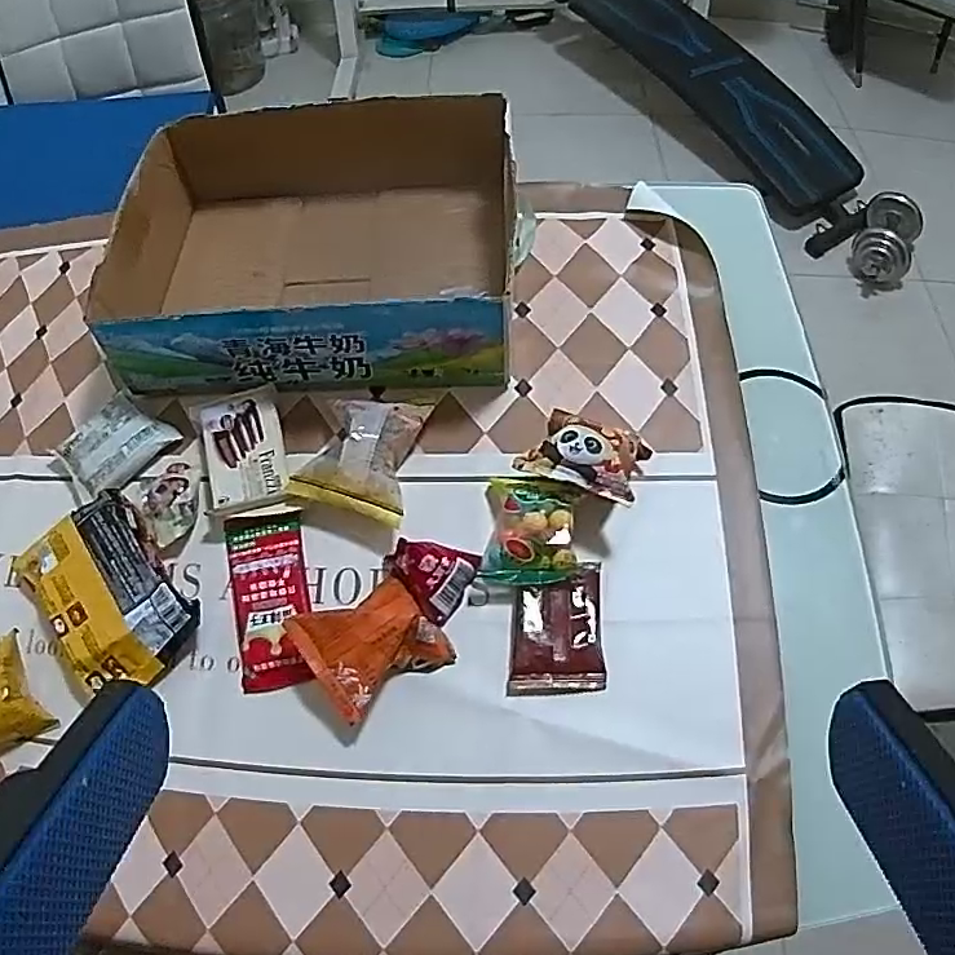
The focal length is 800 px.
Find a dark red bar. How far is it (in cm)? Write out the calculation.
Position in the image: (560, 628)
Endpoints: (551, 585), (557, 695)
Span in the image = √((557 − 551)² + (695 − 585)²) = 110 px
Physical span ≈ 7.8 cm
Distance from the camera = focal length × physical span ÷ span in the image = 800 × 7.8 ÷ 110 = 56.7 cm
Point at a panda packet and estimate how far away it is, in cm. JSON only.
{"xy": [589, 454], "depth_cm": 58.1}
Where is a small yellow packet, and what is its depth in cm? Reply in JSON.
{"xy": [4, 702], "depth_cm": 48.2}
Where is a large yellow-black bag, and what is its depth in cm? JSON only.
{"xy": [105, 589], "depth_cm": 52.7}
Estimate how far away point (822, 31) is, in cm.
219.1
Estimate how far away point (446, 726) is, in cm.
51.6
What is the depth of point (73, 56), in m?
1.134
